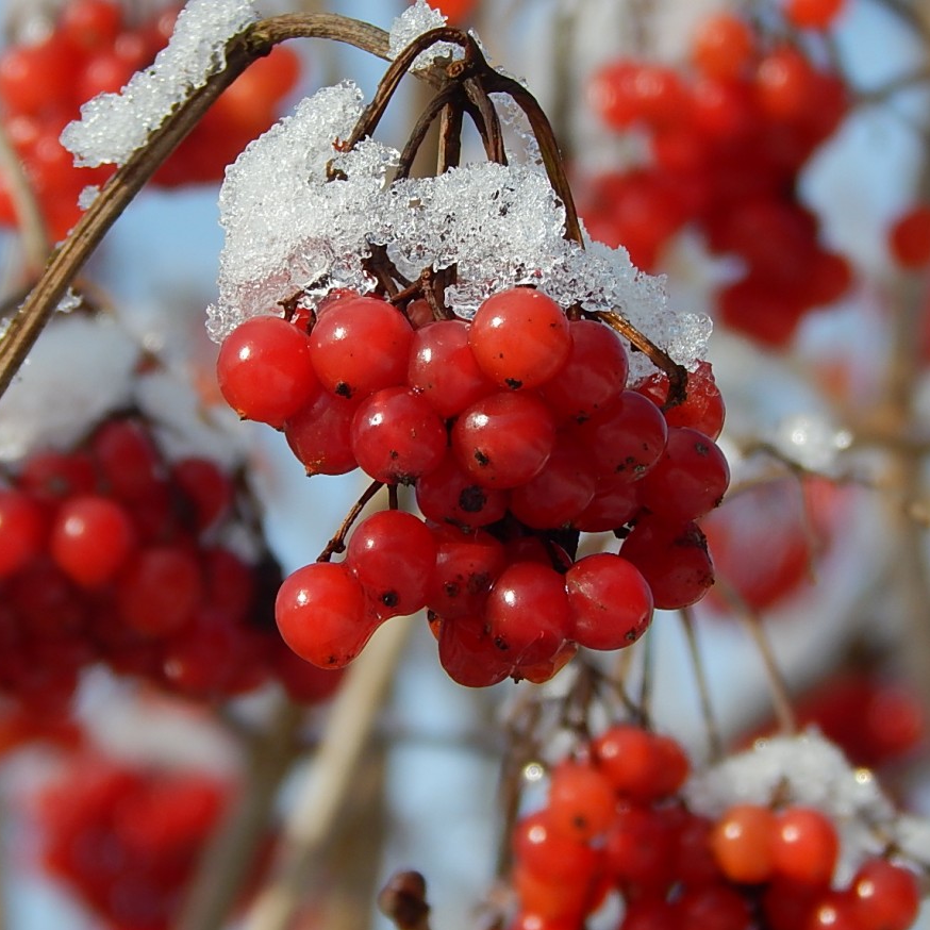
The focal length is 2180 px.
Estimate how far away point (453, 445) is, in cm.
18.7
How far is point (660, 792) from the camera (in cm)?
24.2
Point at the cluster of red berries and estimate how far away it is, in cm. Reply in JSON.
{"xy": [487, 478], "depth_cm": 18.2}
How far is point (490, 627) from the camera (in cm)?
18.8
